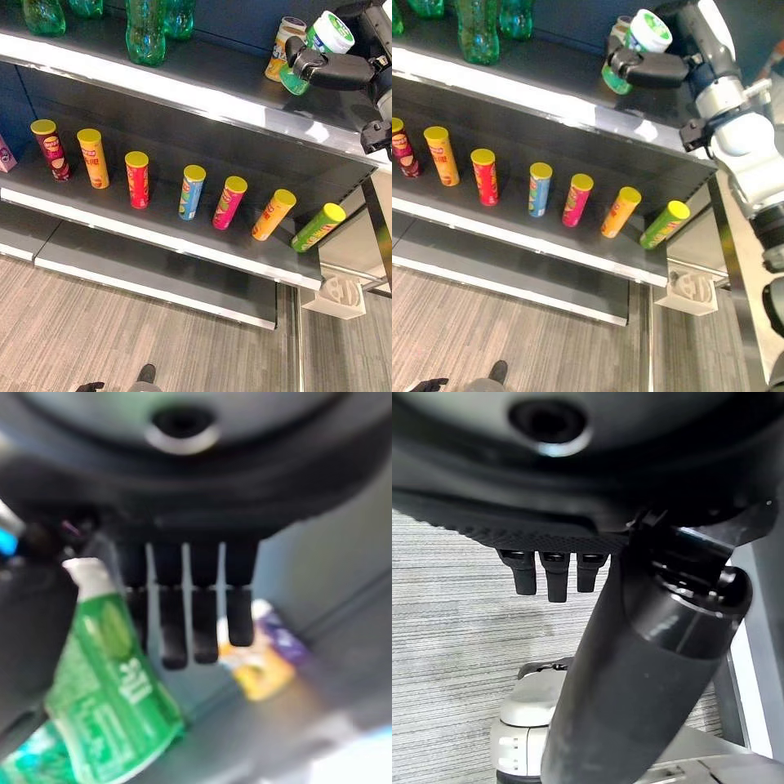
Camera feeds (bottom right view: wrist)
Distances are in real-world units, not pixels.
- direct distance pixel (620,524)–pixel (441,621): 582 millimeters
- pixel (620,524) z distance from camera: 66 millimeters
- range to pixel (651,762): 85 millimeters
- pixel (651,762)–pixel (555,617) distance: 528 millimeters
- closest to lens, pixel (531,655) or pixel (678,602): pixel (678,602)
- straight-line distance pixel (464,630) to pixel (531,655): 157 millimeters
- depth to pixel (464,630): 546 millimeters
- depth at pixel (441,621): 538 millimeters
